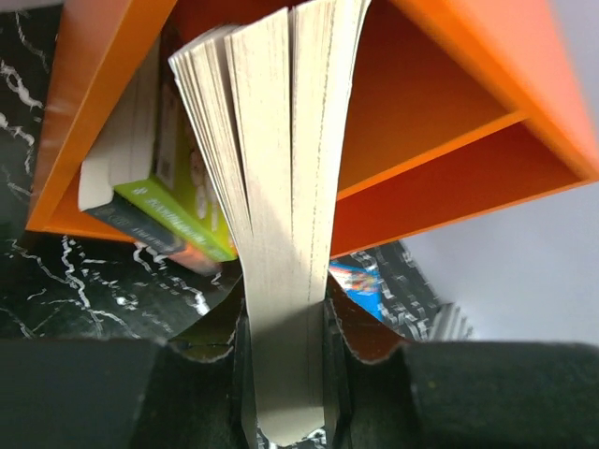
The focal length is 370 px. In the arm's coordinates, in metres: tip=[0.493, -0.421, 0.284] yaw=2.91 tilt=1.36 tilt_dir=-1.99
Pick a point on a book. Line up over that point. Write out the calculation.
Book: at (265, 84)
Where the gripper would land: (107, 336)
Offset right in the image ≈ -0.066 m (measured parallel to the ground, though from here the point appears right of the landing spot)
Offset up in the image ≈ 0.006 m
Image right, in the arm's axes = (cos(yaw), sin(yaw)) = (cos(2.91), sin(2.91)) = (-0.973, 0.230)
Image up, in the arm's axes = (-sin(yaw), cos(yaw)) = (-0.230, -0.973)
Move = offset right · image right + offset up · image up = -0.066 · (-0.973, 0.230) + 0.006 · (-0.230, -0.973) = (0.063, -0.021) m
New position = tip + move = (0.493, -0.421) + (0.063, -0.021) = (0.556, -0.442) m
Length of the move = √(0.063² + (-0.021)²) = 0.066 m
Lined up before the move (within 0.02 m)? 0.066 ≥ 0.02, so no
